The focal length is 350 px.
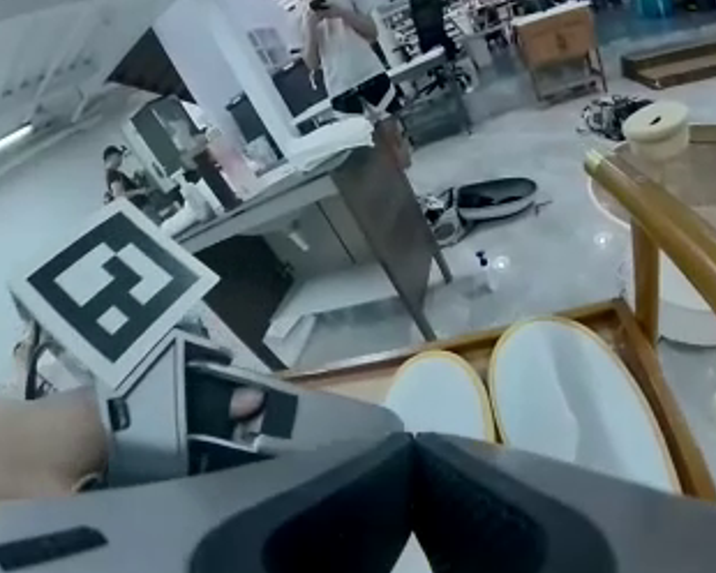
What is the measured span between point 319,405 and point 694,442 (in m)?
0.223

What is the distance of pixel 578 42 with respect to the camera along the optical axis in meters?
1.962

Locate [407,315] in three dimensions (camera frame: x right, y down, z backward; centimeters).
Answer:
(20.6, 12.2, -143.9)

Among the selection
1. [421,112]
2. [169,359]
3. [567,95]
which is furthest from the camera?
[421,112]

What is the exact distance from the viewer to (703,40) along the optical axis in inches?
60.92

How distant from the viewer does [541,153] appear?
74.28 inches

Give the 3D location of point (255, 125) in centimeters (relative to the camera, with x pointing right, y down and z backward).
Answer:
(-120.7, -179.9, -371.4)

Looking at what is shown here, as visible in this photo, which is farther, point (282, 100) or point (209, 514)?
point (282, 100)

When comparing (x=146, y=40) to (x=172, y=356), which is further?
(x=146, y=40)

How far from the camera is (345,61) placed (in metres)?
1.633

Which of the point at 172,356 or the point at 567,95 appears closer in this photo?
the point at 172,356

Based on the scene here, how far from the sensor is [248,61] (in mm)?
3206

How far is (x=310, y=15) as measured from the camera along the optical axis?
60.05 inches

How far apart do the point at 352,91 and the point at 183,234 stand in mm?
1183

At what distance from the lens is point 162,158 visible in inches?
168.50

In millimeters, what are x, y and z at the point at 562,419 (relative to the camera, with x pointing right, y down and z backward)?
(136, 93, -204)

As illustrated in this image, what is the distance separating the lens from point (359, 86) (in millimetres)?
1692

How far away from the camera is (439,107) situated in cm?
298.0

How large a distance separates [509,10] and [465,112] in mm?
2216

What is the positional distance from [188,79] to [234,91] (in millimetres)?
641

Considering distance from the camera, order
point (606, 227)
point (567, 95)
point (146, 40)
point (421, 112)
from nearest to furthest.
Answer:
1. point (606, 227)
2. point (567, 95)
3. point (421, 112)
4. point (146, 40)

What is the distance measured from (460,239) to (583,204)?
1.995 feet

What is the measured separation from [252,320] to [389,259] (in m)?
0.759
